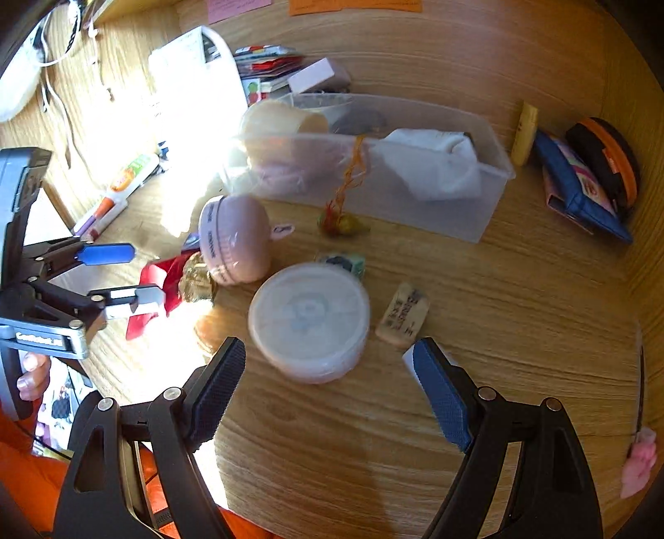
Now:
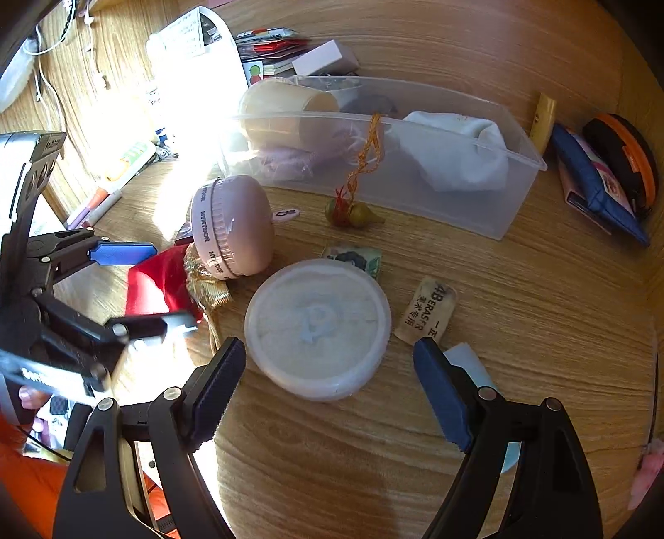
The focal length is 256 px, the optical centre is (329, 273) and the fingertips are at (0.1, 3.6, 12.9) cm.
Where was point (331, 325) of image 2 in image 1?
[320, 317]
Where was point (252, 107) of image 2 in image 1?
[250, 128]
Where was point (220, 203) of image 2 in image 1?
[224, 220]
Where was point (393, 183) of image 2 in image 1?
[378, 195]
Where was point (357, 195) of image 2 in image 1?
[345, 206]
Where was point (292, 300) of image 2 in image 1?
[287, 297]
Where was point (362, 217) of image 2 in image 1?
[350, 226]
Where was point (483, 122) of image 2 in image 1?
[457, 138]
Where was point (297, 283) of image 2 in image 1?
[291, 283]
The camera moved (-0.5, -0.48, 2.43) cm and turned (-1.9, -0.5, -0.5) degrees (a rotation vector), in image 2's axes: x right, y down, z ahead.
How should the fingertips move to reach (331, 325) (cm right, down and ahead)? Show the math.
In image 1: (320, 317)
Lens distortion: small
Without the rotation = (320, 317) rotated by (1.9, 0.5, 0.5) degrees = (322, 308)
Parallax in y = 308 - 325 = -17 px
Pixels from centre = 308 - 273 = 35 px
Depth = (focal length · move down - pixels from centre · move ahead) / parallax = (256 · (-0.48) - 35 · 2.43) / (-17) = (-122.88 - 85.05) / (-17) = -207.93 / (-17) = 12.2 cm
Right of the camera = (x - centre x) · depth / focal length = (331 - 329) · 12.2 / 256 = 0.1 cm
Down from the camera = (y - centre y) · depth / focal length = (325 - 273) · 12.2 / 256 = 2.5 cm
Offset = (right, down, depth) - fingertips = (0.1, 2.5, 12.2) - (0.1, 3.6, 12.9) = (0.0, -1.1, -0.7) cm
Between the fingers? maybe
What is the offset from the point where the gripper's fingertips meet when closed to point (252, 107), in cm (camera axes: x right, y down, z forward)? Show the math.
In image 1: (250, 128)
Lens distortion: too large to triangulate
Depth by eye ≈ 16.5 cm
Right of the camera ≈ -6.2 cm
Down from the camera ≈ -13.2 cm
Offset = (right, down, depth) - fingertips = (-6.2, -13.2, 16.5) - (0.1, 3.6, 12.9) = (-6.3, -16.8, 3.6) cm
Between the fingers? no
